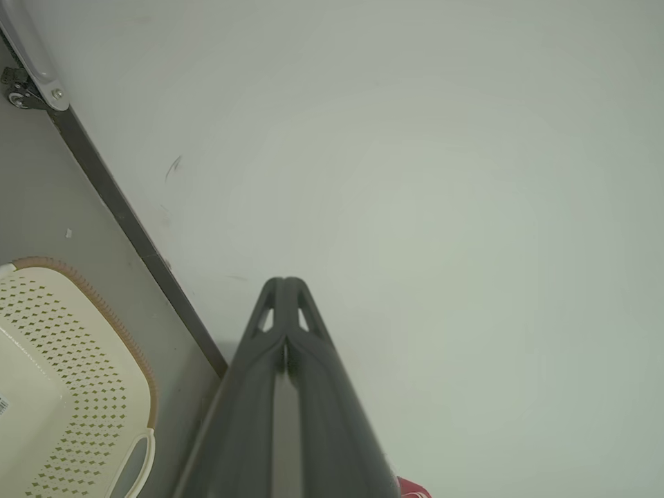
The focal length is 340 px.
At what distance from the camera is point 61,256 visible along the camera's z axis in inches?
19.30

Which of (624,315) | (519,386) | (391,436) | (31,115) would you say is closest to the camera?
(31,115)

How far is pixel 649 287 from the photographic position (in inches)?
26.58

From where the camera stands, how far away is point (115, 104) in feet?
1.630

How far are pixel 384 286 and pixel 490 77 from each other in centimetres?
40.7

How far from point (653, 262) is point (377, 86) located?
589 millimetres

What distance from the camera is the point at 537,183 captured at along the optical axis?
56.4 cm

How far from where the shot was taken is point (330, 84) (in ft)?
1.584

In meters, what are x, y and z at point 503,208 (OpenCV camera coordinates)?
(0.285, -0.067, 0.593)

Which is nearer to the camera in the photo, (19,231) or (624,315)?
(19,231)

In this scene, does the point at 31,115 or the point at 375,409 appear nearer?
the point at 31,115

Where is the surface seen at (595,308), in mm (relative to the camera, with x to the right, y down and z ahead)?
(520, 117, 715)

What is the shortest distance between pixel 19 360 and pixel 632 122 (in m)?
0.901

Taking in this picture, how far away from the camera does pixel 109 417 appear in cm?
42.5

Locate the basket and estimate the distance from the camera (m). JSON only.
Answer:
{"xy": [14, 387], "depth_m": 0.379}

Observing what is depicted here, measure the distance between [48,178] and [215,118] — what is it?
0.955ft

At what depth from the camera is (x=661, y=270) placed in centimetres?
65.1

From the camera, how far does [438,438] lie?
3.521 feet
